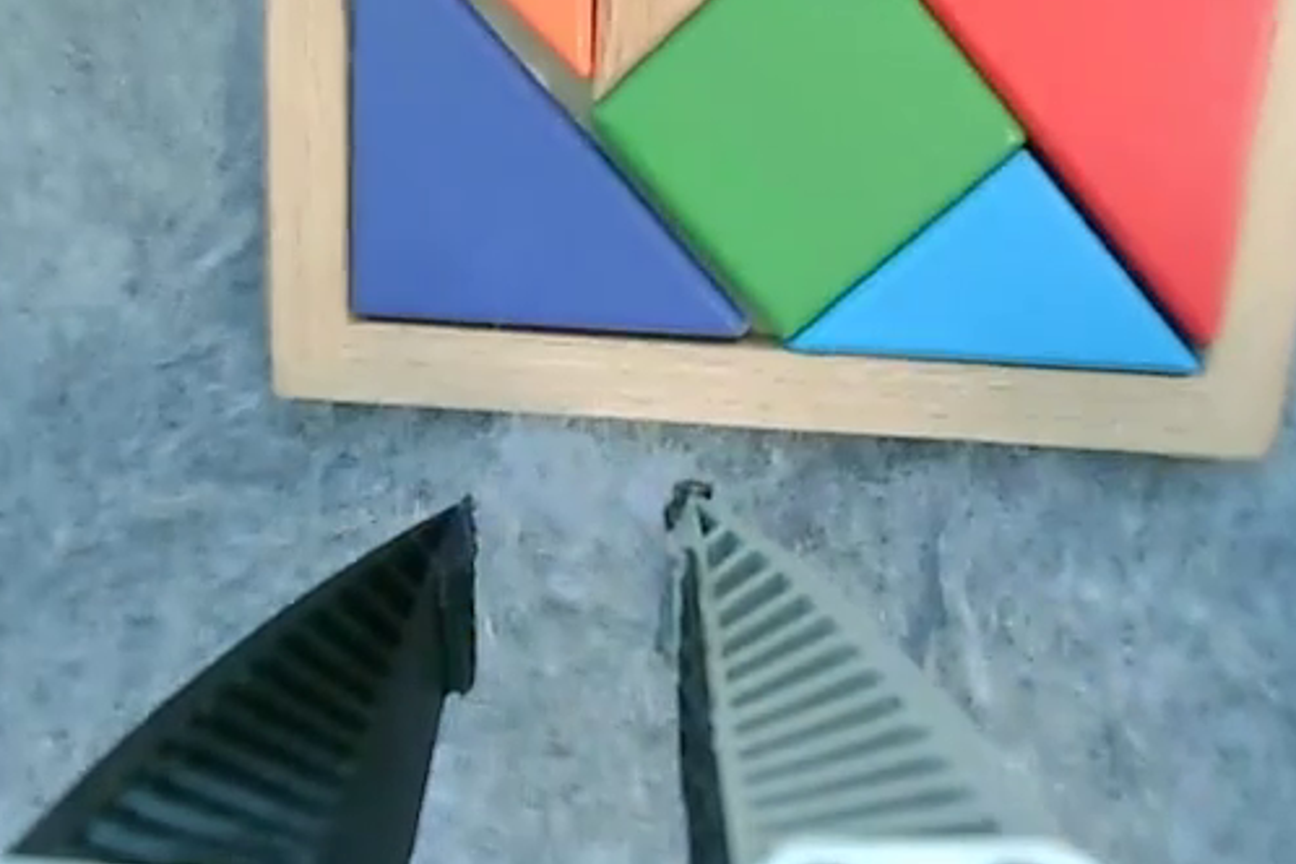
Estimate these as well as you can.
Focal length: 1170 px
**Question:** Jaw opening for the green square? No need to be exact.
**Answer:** 0.04 m

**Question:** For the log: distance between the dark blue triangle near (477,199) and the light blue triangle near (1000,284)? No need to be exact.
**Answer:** 0.06 m

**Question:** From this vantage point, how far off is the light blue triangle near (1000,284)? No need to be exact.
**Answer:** 0.13 m

